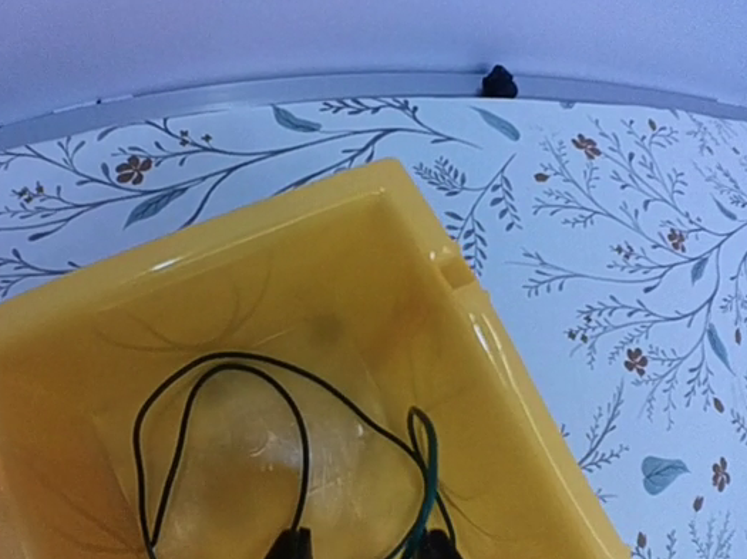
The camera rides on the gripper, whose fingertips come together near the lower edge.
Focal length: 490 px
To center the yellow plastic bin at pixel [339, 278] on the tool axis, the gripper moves 7 millimetres to the left and 32 millimetres up.
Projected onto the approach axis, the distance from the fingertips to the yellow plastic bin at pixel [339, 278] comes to 70 millimetres.
